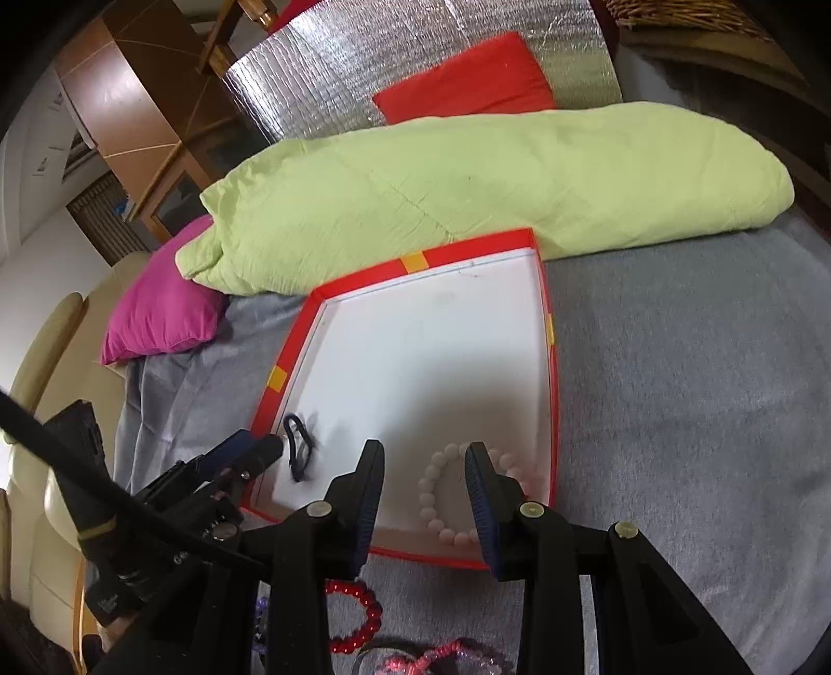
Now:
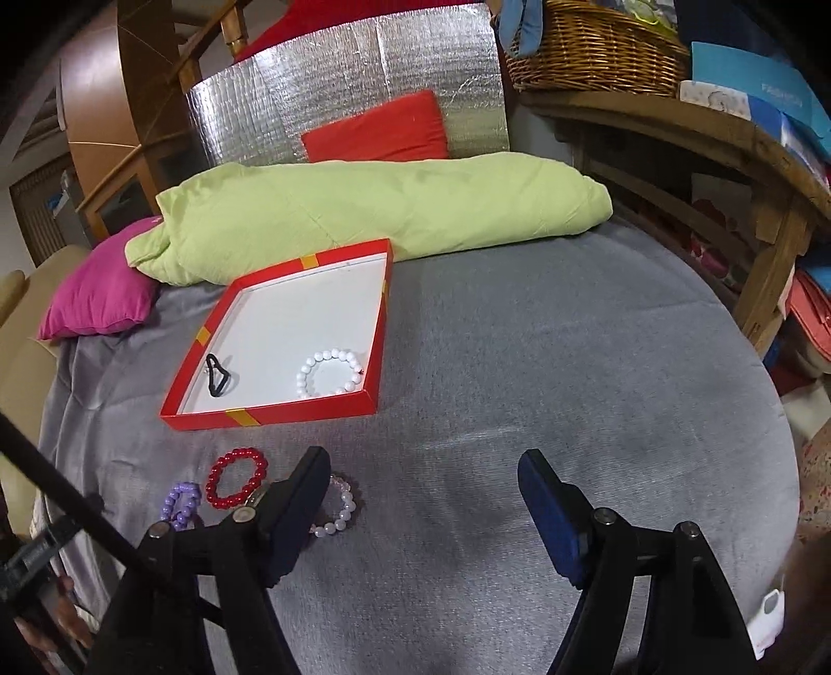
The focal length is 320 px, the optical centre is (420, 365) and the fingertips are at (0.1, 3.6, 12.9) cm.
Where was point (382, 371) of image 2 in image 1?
[558, 485]
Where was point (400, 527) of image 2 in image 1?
out of view
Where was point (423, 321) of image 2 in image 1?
[612, 389]
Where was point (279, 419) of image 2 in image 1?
[396, 554]
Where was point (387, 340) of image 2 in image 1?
[561, 426]
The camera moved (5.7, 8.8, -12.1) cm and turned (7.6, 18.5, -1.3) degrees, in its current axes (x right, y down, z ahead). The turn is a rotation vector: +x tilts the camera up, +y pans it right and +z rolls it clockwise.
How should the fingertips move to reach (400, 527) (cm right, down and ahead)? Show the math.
Same point in image 1: out of view, so can't triangulate
Depth ≈ 19.1 cm
Right of the camera ≈ -1.3 cm
Down from the camera ≈ 10.6 cm
Offset = (right, down, depth) - fingertips = (-1.3, 10.6, 19.1) - (0.1, 3.6, 12.9) = (-1.4, 7.0, 6.2) cm
Between the fingers? no
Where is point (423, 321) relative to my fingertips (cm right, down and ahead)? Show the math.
Same point in image 1: (612, 389)
Lens distortion: noticeable, but triangulation still works here
With the camera's turn undone = (612, 389) rotated by (-7.6, -18.5, 1.3) degrees = (492, 430)
Parallax in y = 430 - 321 = 109 px
Pixels from centre = 430 - 365 = 65 px
Depth = (focal length × move down - pixels from centre × move ahead) / parallax = (320 × 8.8 - 65 × (-12.1)) / 109 = (2816 - (-786.5)) / 109 = 3602.5 / 109 = 33.1 cm
Right of the camera = (x - centre x) × depth / focal length = (423 - 420) × 33.1 / 320 = 0.3 cm
Down from the camera = (y - centre y) × depth / focal length = (321 - 365) × 33.1 / 320 = -4.6 cm
Offset = (right, down, depth) - fingertips = (0.3, -4.6, 33.1) - (0.1, 3.6, 12.9) = (0.2, -8.2, 20.2) cm
Between the fingers? no
